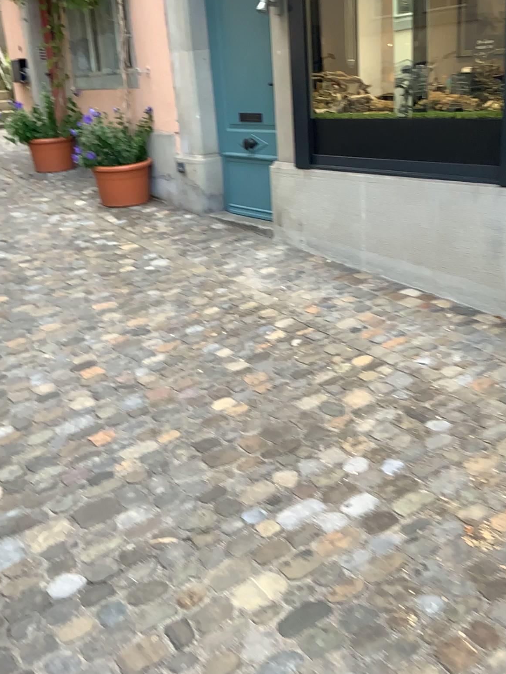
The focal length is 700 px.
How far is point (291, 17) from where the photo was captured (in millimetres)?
4302

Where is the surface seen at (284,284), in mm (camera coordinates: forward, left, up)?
(4097, -187, 311)

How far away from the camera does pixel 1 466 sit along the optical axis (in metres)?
2.58

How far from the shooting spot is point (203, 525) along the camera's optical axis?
7.23 ft

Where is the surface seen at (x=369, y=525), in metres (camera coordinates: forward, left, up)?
(2.15, -0.36, -0.58)

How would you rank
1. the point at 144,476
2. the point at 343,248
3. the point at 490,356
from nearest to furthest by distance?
the point at 144,476 < the point at 490,356 < the point at 343,248

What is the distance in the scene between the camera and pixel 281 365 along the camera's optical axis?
3.15 m

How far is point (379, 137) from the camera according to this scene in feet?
13.1

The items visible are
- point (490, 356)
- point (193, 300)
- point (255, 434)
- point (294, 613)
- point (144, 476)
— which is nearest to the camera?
point (294, 613)

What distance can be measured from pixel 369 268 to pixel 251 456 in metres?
1.99

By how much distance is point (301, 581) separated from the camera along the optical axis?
1962 mm

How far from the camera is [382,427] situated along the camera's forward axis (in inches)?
104

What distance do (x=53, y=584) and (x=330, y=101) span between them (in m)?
3.40

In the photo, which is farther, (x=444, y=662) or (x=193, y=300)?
(x=193, y=300)

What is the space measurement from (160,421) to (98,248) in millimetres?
2470

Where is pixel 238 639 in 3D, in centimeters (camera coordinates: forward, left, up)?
(179, 3, -76)

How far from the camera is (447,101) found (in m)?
3.69

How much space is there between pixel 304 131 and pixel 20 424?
106 inches

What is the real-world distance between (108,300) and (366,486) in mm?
2175

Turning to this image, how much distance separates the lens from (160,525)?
87.3 inches

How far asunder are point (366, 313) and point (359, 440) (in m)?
1.19
